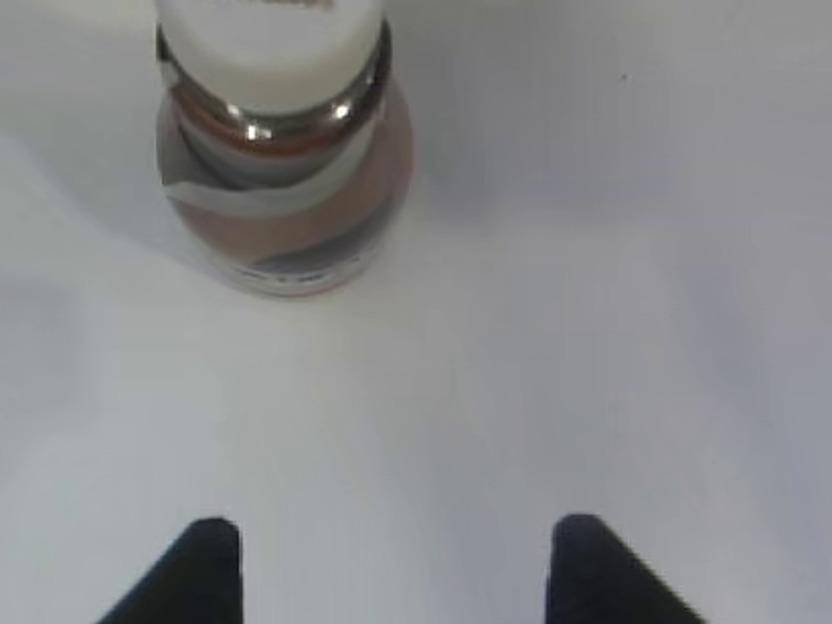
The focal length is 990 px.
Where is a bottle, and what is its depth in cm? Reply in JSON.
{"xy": [284, 130], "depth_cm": 16.0}
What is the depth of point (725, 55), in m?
0.312
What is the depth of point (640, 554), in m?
0.297
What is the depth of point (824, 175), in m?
0.311
